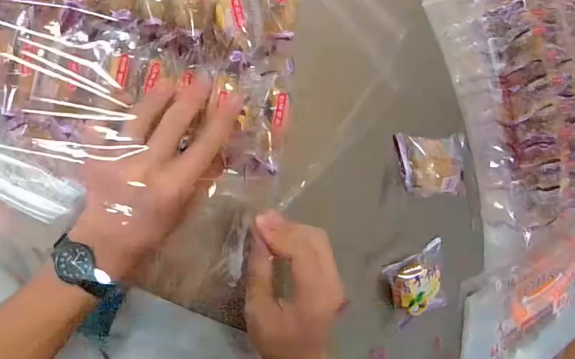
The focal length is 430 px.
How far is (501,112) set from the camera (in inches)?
20.73

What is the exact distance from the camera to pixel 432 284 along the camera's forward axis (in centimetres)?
43.8

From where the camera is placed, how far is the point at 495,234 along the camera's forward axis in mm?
525

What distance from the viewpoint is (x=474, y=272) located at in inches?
20.38

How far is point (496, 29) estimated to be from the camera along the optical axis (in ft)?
1.718

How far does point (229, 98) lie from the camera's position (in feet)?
1.056

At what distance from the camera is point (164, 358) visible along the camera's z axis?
0.461 meters

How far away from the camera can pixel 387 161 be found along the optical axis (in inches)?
18.53

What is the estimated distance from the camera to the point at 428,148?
0.444 meters

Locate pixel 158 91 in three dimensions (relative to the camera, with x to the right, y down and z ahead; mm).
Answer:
(-97, -67, 310)
